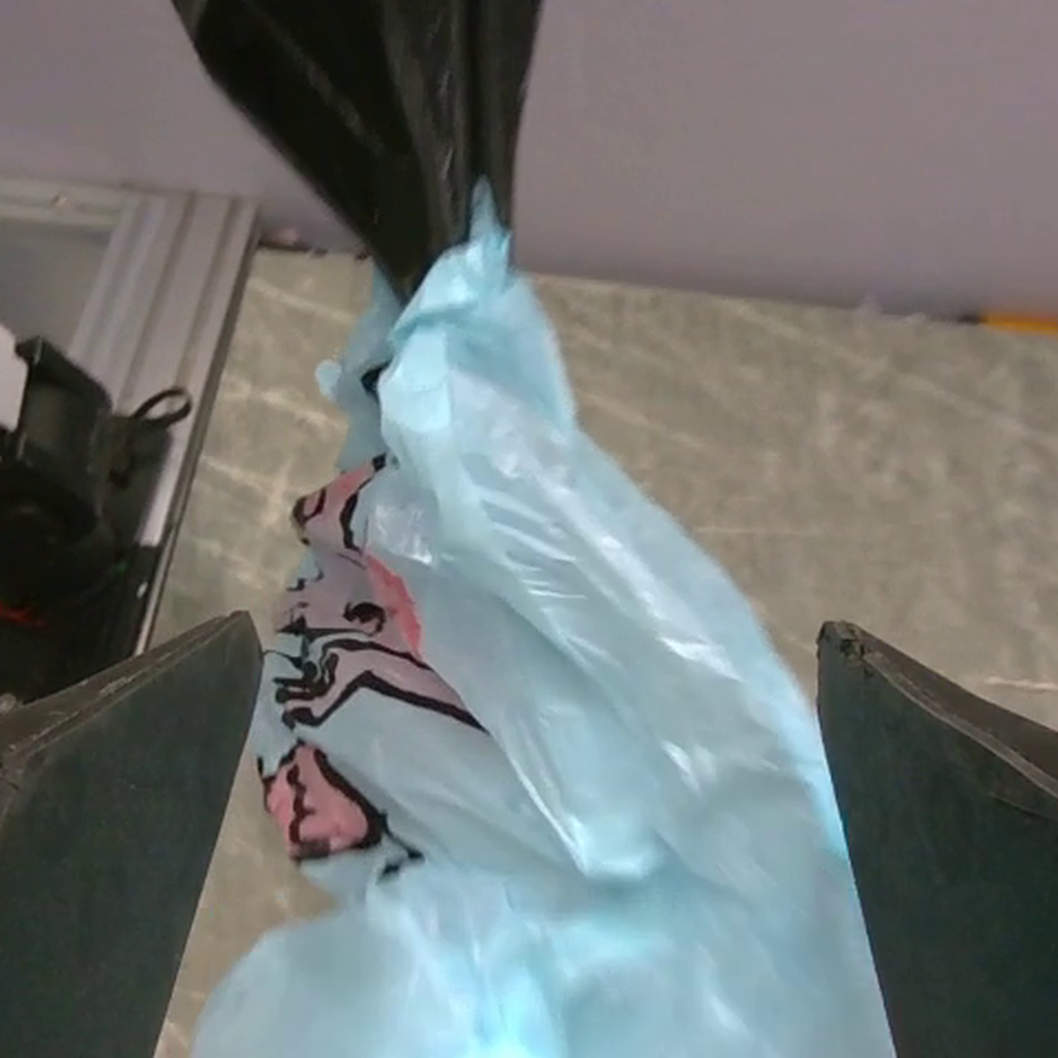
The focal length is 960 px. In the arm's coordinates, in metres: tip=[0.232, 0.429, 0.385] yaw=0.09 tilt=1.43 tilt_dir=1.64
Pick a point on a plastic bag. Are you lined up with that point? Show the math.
Plastic bag: pixel (474, 534)
Spot straight below the gripper: (458, 960)
Error right in the image ≈ -0.009 m
Error up in the image ≈ 0.019 m
Image right, in the arm's axes = (cos(yaw), sin(yaw)) = (cos(0.09), sin(0.09)) = (0.996, 0.090)
Image up, in the arm's axes = (-sin(yaw), cos(yaw)) = (-0.090, 0.996)
Move = error right × image right + error up × image up = -0.009 × (0.996, 0.090) + 0.019 × (-0.090, 0.996) = (-0.011, 0.018) m
New position = tip + move = (0.232, 0.429) + (-0.011, 0.018) = (0.221, 0.447) m
Length of the move = √((-0.011)² + 0.018²) = 0.021 m
Lined up (within 0.02 m)? 0.021 ≥ 0.02, so no
